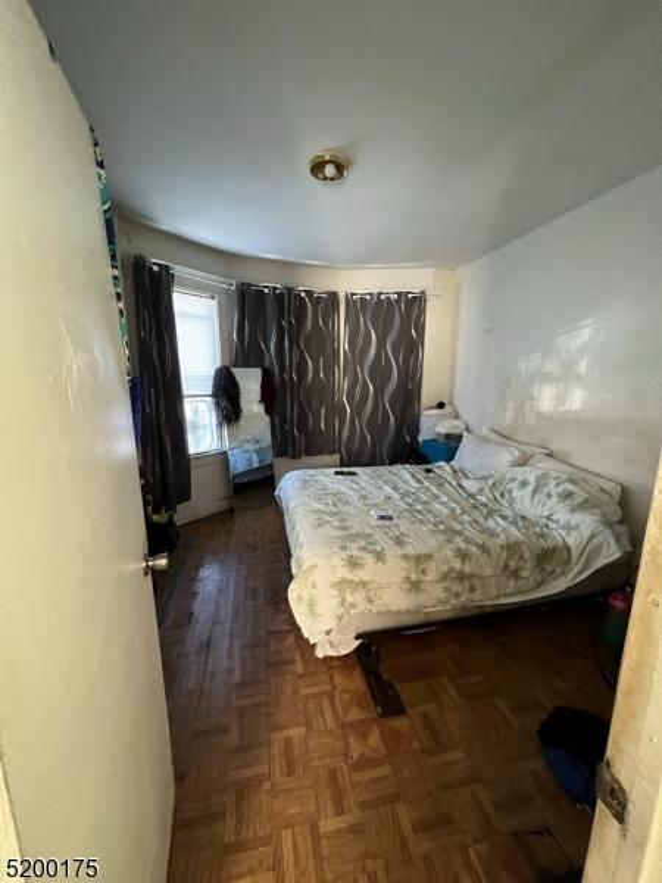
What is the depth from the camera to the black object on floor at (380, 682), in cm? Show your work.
Edge pixels: (361, 640), (395, 718)
Physical size across the line of sight ≈ 39.7 cm
Size in pixels = √((395 - 361)² + (718 - 640)²) = 85 px
Focal length ≈ 350 px
Depth = focal length × physical size / size in pixels = 350 × 39.7 / 85 = 163.5 cm
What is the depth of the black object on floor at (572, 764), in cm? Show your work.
Edge pixels: (580, 708), (580, 806)
Physical size across the line of sight ≈ 36.9 cm
Size in pixels = 806 - 708 = 98 px
Depth = focal length × physical size / size in pixels = 350 × 36.9 / 98 = 131.8 cm
